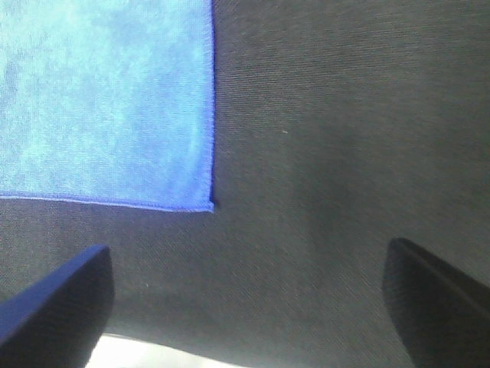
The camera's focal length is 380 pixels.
Estimate how much forward motion is left before the fingertips draw level with the towel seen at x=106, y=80. Measure in metres. Round it. Answer in JSON.
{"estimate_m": 0.17}

You're trying to reach the towel. Move left or right? Answer in JSON.
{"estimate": "left"}

